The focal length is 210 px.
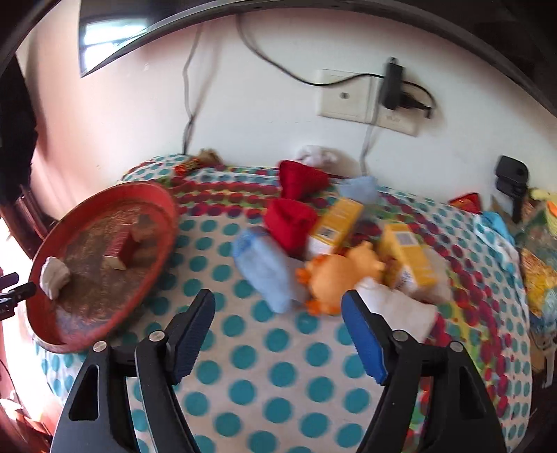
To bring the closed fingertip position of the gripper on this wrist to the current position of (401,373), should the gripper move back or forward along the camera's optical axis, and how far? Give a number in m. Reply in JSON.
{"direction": "back", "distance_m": 0.079}

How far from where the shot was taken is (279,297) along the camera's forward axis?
186mm

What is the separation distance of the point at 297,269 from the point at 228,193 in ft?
0.697

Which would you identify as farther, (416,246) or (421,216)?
(421,216)

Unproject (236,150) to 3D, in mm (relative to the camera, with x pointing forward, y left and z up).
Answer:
(408, 84, 176)

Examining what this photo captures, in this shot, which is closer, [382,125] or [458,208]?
[382,125]

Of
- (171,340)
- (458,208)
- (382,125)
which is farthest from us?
(458,208)

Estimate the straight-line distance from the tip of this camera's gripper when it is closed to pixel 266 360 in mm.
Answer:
86

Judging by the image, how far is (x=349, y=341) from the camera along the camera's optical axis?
180 millimetres

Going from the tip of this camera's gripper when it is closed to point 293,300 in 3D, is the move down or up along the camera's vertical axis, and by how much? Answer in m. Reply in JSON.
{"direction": "down", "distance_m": 0.019}

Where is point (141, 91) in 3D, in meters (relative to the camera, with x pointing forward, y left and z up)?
(0.335, 0.314, 0.337)

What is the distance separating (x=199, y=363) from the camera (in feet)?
0.538

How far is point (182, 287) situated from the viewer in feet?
0.733

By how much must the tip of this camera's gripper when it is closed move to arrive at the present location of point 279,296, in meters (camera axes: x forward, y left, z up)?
(0.057, 0.000, -0.016)

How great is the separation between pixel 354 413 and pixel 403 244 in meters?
0.174

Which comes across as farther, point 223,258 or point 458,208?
point 458,208

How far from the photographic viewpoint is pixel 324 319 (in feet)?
0.653

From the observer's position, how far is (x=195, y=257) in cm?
25.5

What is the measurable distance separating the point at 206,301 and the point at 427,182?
0.429m

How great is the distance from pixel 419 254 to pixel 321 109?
0.267 meters

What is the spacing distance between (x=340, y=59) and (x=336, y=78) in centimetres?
3.6

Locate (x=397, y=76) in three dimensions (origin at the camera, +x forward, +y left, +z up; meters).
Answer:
(0.203, -0.169, 0.225)

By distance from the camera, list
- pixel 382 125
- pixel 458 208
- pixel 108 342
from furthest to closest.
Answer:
pixel 458 208 → pixel 382 125 → pixel 108 342

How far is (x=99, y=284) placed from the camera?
0.703ft

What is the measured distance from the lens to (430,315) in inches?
5.47

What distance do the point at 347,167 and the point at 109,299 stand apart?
0.436 meters

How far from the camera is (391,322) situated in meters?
0.144
